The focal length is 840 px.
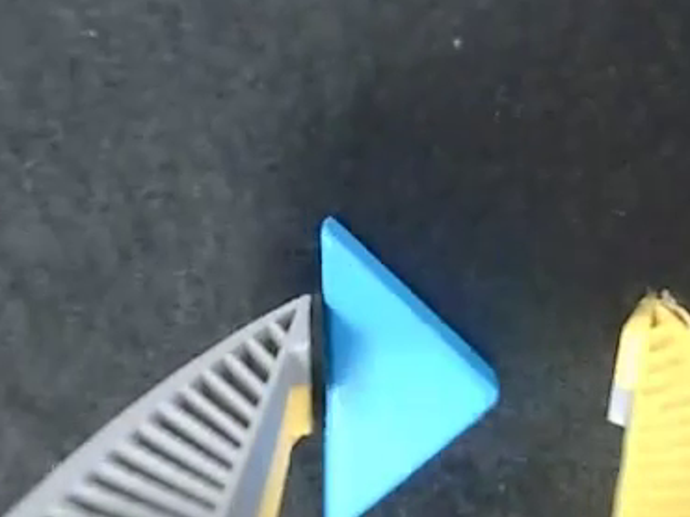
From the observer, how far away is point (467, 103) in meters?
0.101

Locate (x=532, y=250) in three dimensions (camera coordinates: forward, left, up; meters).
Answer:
(0.107, -0.024, 0.001)

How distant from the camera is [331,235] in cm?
10.6

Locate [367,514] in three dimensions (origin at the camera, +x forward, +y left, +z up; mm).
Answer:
(122, -3, -36)

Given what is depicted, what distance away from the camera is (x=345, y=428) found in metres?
0.118

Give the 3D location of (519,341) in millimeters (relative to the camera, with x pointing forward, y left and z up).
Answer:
(112, -23, -11)

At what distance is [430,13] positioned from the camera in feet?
0.317

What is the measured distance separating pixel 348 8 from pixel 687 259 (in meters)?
0.053

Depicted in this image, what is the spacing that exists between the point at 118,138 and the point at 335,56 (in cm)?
2.9

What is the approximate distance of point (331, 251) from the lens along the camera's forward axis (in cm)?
10.7

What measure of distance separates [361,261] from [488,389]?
0.025m

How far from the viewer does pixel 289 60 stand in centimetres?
9.9

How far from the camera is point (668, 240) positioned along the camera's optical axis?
10.7 centimetres

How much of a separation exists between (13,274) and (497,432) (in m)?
0.067

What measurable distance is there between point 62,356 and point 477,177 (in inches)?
2.33

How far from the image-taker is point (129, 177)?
10.5 cm

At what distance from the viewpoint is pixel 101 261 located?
0.358 ft
